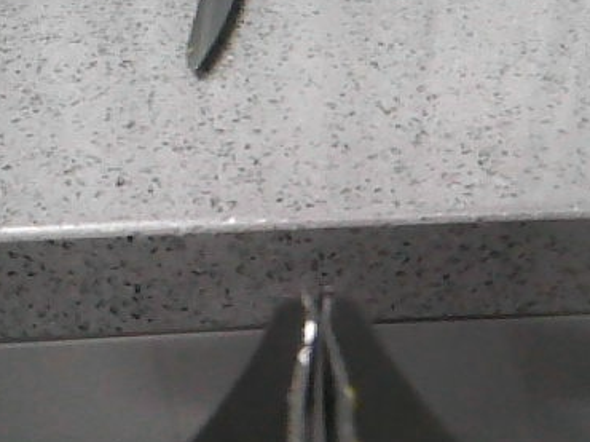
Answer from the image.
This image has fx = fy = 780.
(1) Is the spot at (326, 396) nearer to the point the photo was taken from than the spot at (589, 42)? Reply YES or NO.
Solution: YES
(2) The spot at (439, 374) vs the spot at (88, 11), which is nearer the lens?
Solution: spot at (439, 374)
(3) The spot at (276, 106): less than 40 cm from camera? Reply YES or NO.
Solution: YES
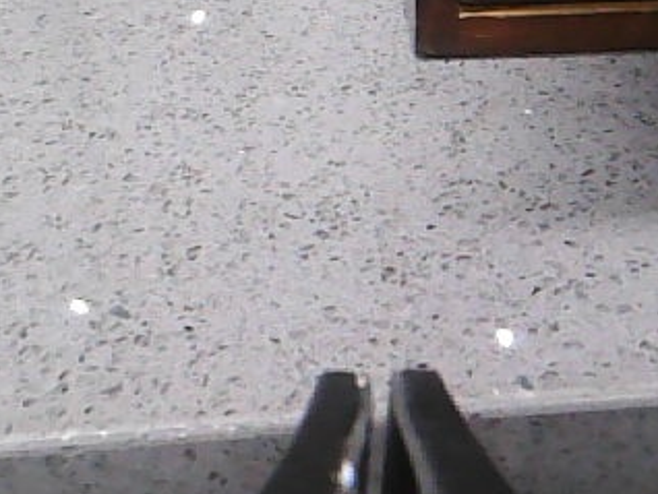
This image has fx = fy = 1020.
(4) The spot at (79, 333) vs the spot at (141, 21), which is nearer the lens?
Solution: spot at (79, 333)
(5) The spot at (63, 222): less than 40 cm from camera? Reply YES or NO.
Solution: YES
